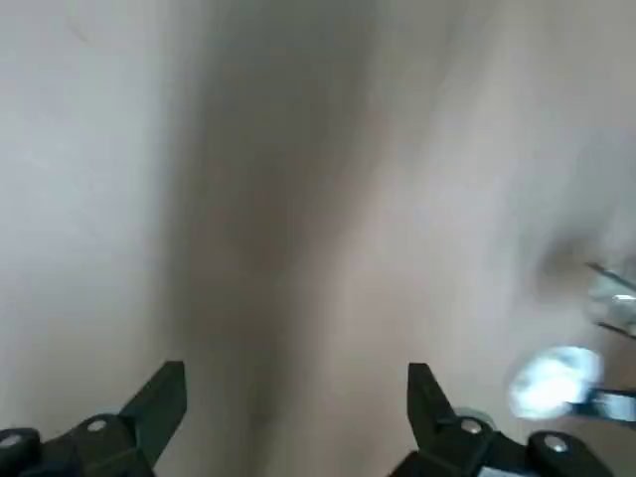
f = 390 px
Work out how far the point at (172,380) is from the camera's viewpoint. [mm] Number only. 129
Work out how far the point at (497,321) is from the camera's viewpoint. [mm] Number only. 521
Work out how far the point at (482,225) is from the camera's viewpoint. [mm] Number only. 461
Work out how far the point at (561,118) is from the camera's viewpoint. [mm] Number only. 440
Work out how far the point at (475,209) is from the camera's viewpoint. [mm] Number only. 450
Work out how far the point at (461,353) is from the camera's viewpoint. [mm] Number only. 522
